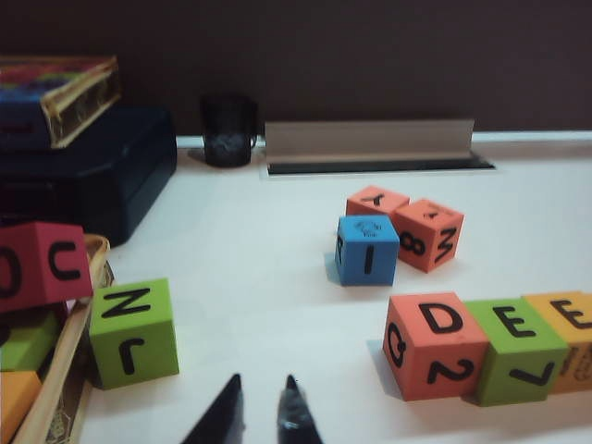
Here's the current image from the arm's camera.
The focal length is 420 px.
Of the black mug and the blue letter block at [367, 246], the blue letter block is less tall.
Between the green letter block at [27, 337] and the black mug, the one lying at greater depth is the black mug.
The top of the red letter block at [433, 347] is 2.0 in above the tabletop.
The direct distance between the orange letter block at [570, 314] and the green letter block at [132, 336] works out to 11.8 in.
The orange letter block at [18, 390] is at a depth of 8.8 in.
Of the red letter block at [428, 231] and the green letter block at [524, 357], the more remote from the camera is the red letter block.
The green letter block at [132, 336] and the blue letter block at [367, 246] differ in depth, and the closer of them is the green letter block.
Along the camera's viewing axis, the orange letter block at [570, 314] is 11.7 in out.
